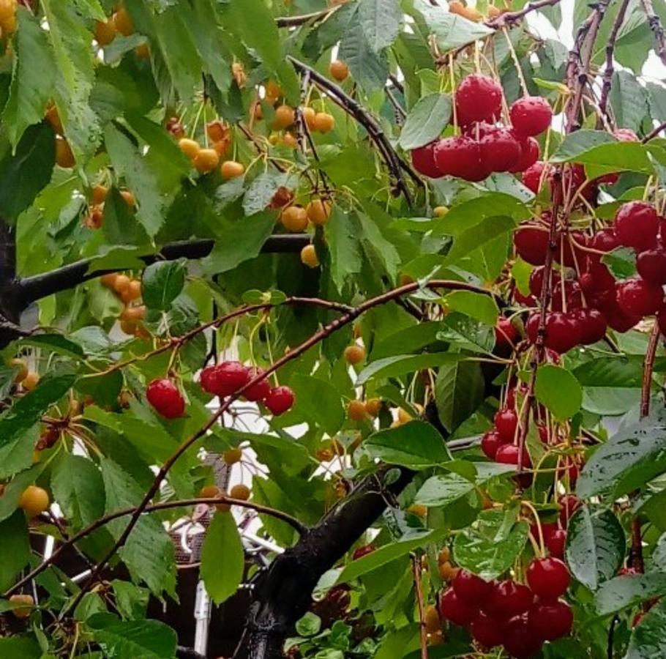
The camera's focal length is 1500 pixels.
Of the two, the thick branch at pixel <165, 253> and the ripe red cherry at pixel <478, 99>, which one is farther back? The thick branch.
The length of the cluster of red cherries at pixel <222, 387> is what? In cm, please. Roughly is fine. Around 7 cm.
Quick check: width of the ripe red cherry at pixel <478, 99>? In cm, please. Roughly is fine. Around 2 cm.
